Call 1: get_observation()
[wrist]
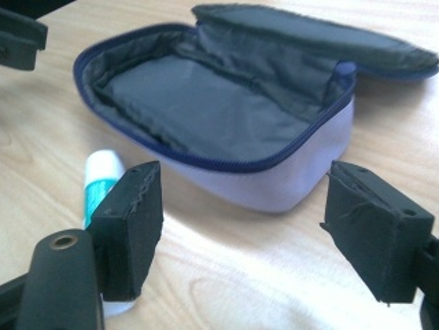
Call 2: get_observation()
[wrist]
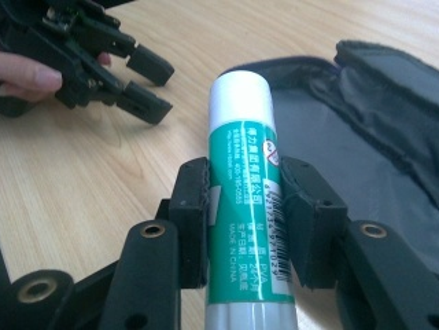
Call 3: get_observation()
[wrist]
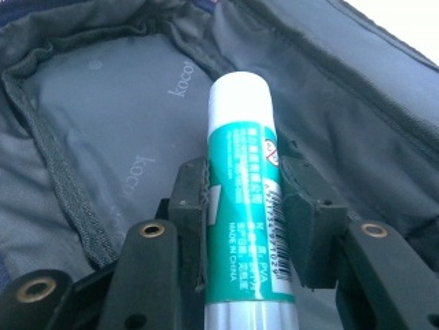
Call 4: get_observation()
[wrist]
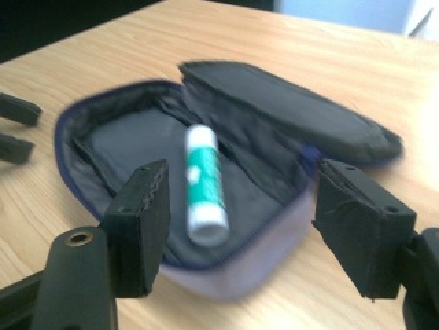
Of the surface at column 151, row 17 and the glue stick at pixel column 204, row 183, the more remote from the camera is the surface at column 151, row 17.
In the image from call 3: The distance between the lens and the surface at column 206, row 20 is 0.174 meters.
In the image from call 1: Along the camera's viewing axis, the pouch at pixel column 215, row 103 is 0.241 meters out.
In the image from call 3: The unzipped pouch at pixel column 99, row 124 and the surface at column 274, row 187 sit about 0.092 meters from each other.
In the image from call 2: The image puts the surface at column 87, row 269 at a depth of 0.177 meters.
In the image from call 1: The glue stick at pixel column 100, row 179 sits 0.175 meters from the camera.
